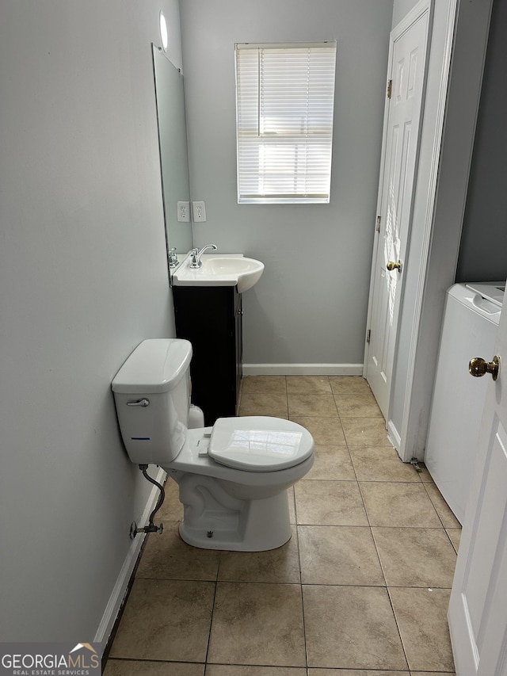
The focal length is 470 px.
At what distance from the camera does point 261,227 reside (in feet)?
10.1

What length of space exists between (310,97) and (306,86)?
0.07 meters

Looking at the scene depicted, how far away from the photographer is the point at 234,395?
104 inches

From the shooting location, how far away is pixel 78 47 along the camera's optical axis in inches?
49.6

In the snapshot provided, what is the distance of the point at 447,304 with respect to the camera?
2.05 meters

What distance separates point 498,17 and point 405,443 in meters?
1.84

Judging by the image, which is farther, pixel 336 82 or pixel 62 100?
pixel 336 82

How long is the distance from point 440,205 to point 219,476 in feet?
4.64

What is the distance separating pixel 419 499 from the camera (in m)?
2.13

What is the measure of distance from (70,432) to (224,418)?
778 mm

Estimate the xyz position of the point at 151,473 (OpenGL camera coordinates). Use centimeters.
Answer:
(-47, -63, -218)

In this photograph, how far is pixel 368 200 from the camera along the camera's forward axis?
299 centimetres

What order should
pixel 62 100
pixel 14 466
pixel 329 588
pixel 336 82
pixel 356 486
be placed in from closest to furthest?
1. pixel 14 466
2. pixel 62 100
3. pixel 329 588
4. pixel 356 486
5. pixel 336 82

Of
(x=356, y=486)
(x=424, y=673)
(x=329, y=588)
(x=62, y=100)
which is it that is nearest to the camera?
(x=62, y=100)

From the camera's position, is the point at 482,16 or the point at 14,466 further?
the point at 482,16

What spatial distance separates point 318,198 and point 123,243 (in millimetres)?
1728

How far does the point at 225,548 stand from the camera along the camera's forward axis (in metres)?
1.87

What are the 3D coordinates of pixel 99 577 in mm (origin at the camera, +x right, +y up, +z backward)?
(-473, -735, -1438)

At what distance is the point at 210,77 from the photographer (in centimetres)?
279

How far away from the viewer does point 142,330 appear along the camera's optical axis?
1.91 m

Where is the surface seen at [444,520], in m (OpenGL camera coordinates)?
(0.82, -0.78, -2.01)

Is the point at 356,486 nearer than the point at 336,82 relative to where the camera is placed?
Yes

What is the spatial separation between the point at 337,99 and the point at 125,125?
5.41 ft
